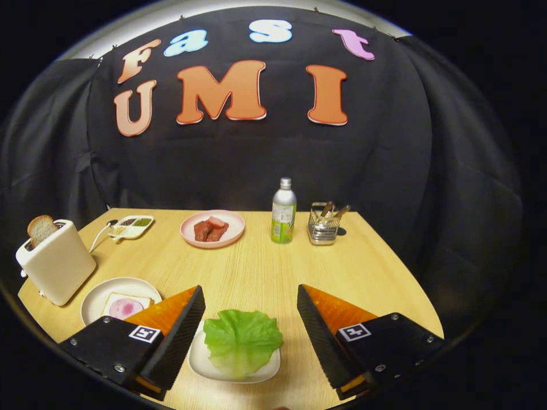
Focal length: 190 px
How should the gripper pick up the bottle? Grip its sides gently and keep it upright
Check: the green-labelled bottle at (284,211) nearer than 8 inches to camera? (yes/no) No
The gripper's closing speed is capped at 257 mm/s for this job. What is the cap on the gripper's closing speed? The closing speed is capped at 257 mm/s.
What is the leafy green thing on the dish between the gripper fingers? A lettuce leaf
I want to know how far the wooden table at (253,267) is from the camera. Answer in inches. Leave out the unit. 16.0
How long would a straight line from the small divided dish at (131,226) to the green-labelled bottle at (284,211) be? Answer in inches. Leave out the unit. 21.3
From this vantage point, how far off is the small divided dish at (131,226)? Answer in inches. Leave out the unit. 20.7
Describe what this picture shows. A gripper with black and orange fingers reaches over a wooden table set with food on plates, a toaster, a bottle and a holder of utensils, in front of a black curtain with colourful letters.
